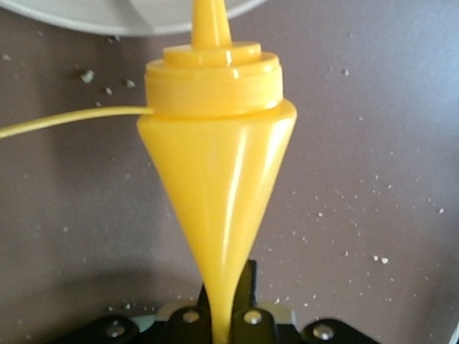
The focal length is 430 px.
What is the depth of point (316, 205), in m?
0.31
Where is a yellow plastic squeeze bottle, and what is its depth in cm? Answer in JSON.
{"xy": [217, 130], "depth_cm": 11.3}
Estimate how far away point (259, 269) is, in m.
0.31
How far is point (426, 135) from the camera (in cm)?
34.4
